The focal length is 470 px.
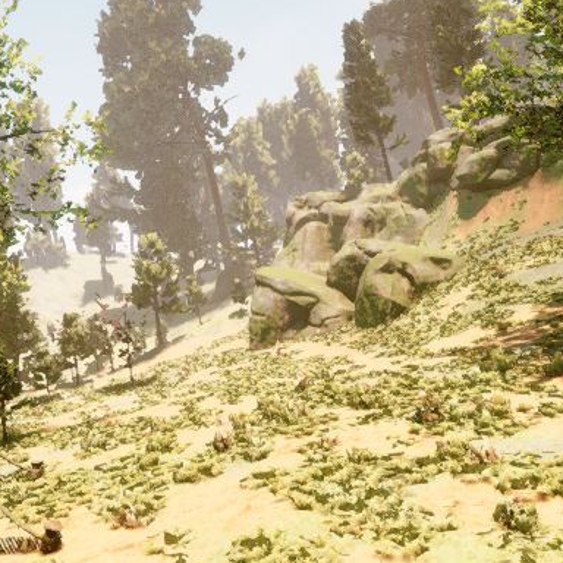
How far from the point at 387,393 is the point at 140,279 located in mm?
36653

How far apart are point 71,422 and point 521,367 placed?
1937 centimetres

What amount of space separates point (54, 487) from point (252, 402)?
23.4 ft

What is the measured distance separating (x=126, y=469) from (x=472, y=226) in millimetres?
26689

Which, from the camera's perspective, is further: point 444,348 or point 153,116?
point 153,116

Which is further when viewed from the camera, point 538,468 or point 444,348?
point 444,348

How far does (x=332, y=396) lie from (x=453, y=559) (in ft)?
27.2

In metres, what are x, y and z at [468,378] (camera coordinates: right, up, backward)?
(4.42, -2.31, -12.37)

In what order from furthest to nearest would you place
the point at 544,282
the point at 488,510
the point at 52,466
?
1. the point at 544,282
2. the point at 52,466
3. the point at 488,510

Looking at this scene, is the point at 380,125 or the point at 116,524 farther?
the point at 380,125

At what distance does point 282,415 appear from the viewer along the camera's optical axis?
12185mm

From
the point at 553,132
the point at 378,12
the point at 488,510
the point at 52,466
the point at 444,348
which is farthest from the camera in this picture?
the point at 378,12

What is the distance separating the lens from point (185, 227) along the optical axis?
69856 mm

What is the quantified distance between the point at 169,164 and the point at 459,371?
214 ft

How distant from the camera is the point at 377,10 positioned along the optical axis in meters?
60.5

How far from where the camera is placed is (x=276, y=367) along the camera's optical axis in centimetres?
2161

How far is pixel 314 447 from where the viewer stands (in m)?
9.83

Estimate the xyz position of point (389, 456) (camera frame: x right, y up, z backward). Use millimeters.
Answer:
(1768, -2965, -8623)

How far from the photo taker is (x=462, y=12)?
142 feet

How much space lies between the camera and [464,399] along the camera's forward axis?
36.9ft

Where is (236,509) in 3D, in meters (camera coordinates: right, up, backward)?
(-0.75, -3.55, -7.60)

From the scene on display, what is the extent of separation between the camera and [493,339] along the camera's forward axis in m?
16.4

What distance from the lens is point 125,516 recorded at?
303 inches
